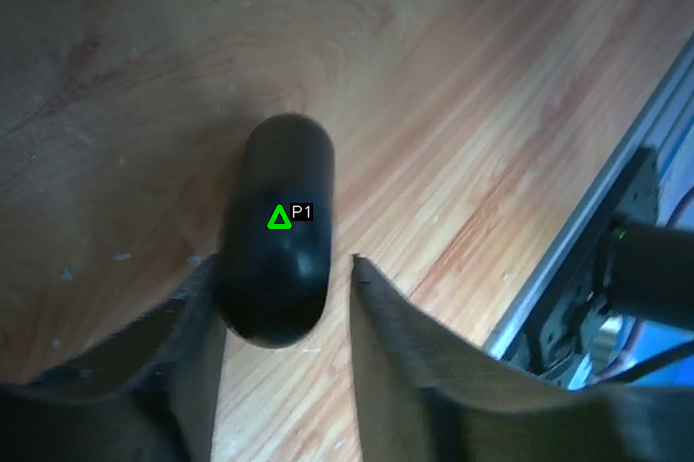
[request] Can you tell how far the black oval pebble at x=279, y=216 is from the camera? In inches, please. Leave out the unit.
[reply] 4.4
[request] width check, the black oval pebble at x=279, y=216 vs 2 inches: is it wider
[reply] nope
